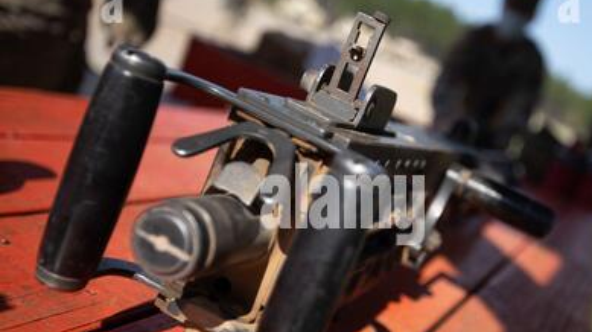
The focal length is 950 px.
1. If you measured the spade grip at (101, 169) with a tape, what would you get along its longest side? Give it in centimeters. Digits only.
14.1
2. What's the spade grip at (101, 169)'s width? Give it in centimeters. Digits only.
3.7
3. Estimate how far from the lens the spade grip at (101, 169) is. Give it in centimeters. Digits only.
53.3
